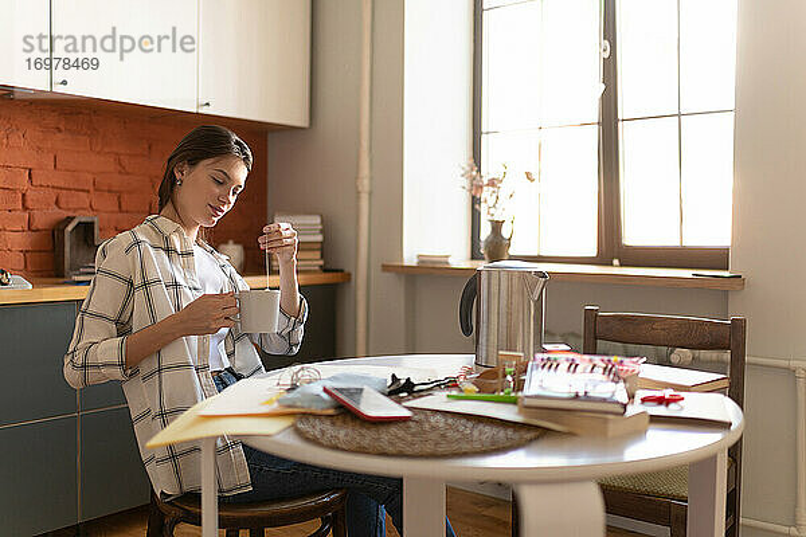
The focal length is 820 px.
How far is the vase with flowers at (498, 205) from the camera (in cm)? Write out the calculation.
Edge pixels: (501, 164), (501, 260)
Actual size across the view ≈ 36.6 cm
Apparent size = 260 - 164 = 96 px
Distance from the camera = focal length * actual size / apparent size = 820 * 36.6 / 96 = 312.6 cm
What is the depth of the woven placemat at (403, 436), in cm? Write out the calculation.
Edge pixels: (292, 427), (540, 438)
Actual size across the view ≈ 34.6 cm
Apparent size = sqrt((540 - 292)^2 + (438 - 427)^2) = 248 px
Distance from the camera = focal length * actual size / apparent size = 820 * 34.6 / 248 = 114.4 cm
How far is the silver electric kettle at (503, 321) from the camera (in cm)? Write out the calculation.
Edge pixels: (495, 262), (495, 366)
Actual size across the view ≈ 20.7 cm
Apparent size = 366 - 262 = 104 px
Distance from the camera = focal length * actual size / apparent size = 820 * 20.7 / 104 = 163.2 cm
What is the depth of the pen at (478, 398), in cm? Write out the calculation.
Edge pixels: (447, 394), (518, 399)
Actual size across the view ≈ 11.6 cm
Apparent size = sqrt((518 - 447)^2 + (399 - 394)^2) = 71 px
Distance from the camera = focal length * actual size / apparent size = 820 * 11.6 / 71 = 134.0 cm
